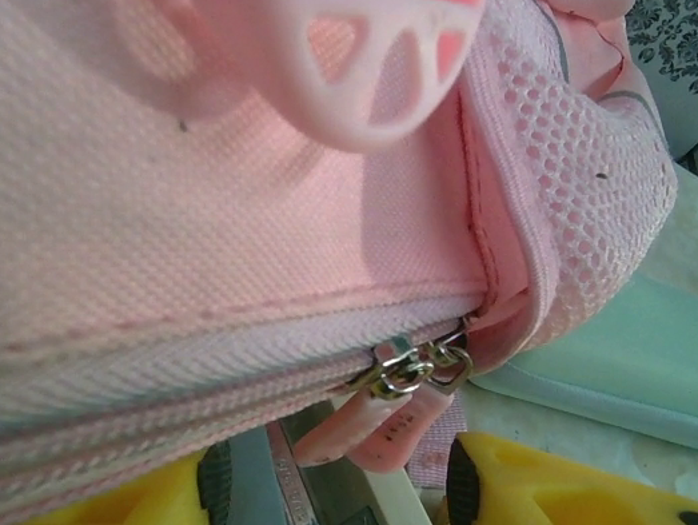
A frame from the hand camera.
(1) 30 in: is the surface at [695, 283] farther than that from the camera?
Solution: No.
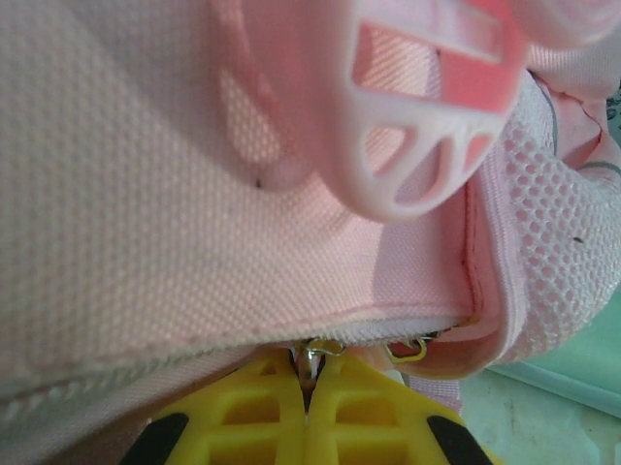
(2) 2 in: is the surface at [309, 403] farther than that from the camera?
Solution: Yes.
